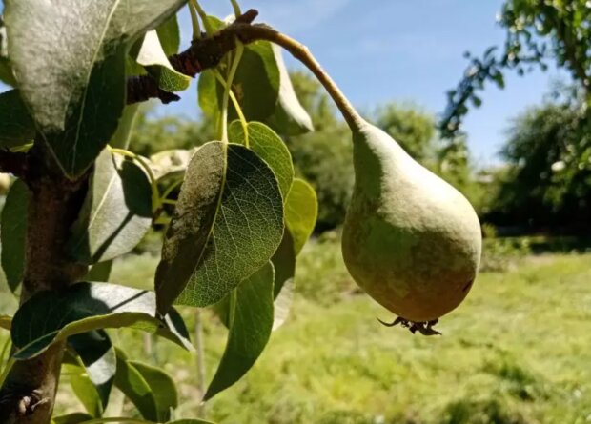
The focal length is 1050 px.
> How big is the pear stem along its longest side? Use a full sentence.
The longest side of the pear stem is approximately 5.5 centimetres.
> The pear at (x=407, y=232), length end to end? Use a full sentence.
The length of the pear at (x=407, y=232) is about 7.8 centimetres.
> For a two-finger grasp, how wide is the pear stem? Use a full sentence.
In reality, the pear stem is 0.4 centimetres wide.
> what is distance of the pear at (x=407, y=232) to the camera
Use a full sentence.
The estimated depth of the pear at (x=407, y=232) from the camera is 34.4 centimetres.
> depth from camera for the leaf at (x=88, y=316)
Use a full sentence.
The distance from the camera to the leaf at (x=88, y=316) is 37.1 centimetres.
> Edge to edge, how wide is the pear at (x=407, y=232)? Use a full sentence.
For the pear at (x=407, y=232), the width is 4.6 centimetres.
